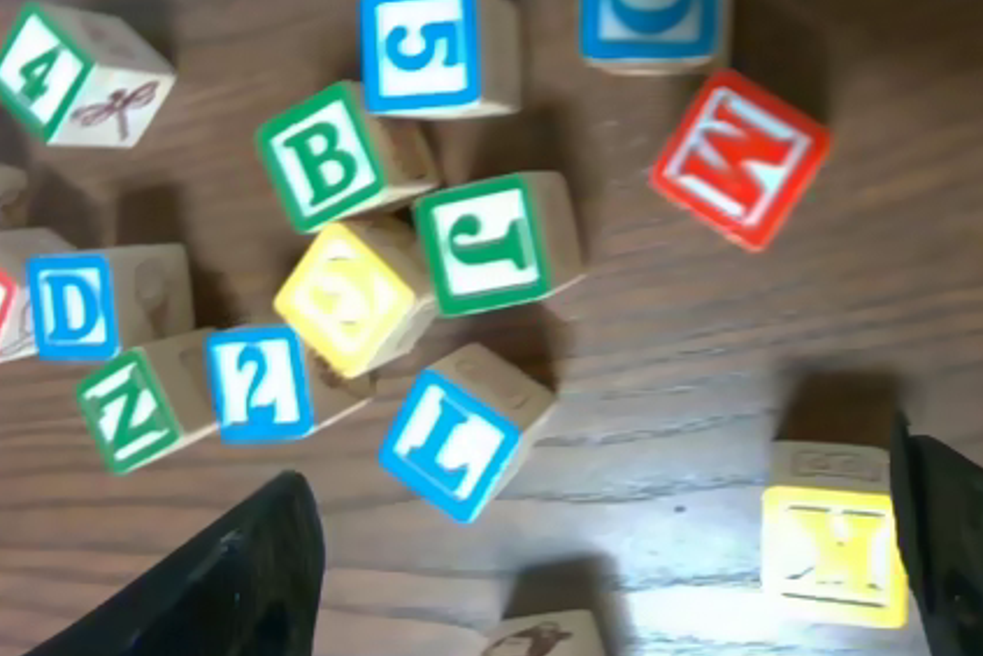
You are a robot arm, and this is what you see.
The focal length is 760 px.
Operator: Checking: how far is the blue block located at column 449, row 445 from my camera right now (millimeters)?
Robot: It's 187 mm away.
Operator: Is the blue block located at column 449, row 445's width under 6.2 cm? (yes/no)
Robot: yes
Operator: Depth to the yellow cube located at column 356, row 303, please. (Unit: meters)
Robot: The depth is 0.191 m.
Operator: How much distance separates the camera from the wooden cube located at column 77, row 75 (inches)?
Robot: Maybe 8.2 in.
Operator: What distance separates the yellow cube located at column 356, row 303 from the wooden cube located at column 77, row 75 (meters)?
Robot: That's roughly 0.105 m.
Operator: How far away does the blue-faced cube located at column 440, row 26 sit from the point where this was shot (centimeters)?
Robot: Close to 17.8 cm.
